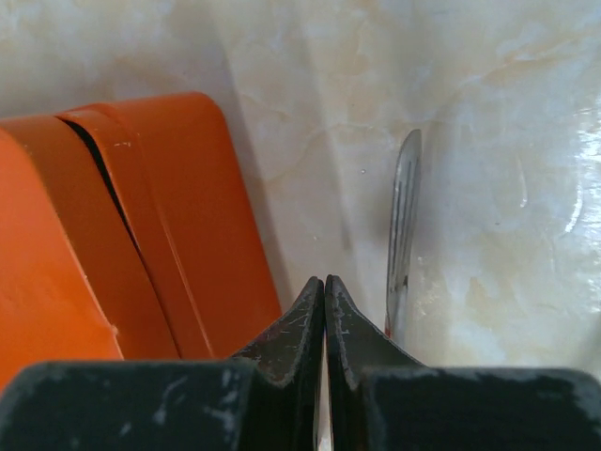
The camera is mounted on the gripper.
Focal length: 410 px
| additional distance the spot at pixel (177, 336) beyond the spot at pixel (64, 138) | 2 centimetres |
| the spot at pixel (466, 101) depth value | 13 centimetres |
| distance from the spot at pixel (75, 215) to the spot at pixel (177, 336) | 5 centimetres |
| estimated depth of the spot at pixel (562, 55) | 12 centimetres |
| the spot at pixel (562, 55) → the spot at pixel (389, 358) length | 11 centimetres |
| nearest pick (the spot at pixel (389, 358), the spot at pixel (75, 215)) | the spot at pixel (389, 358) |
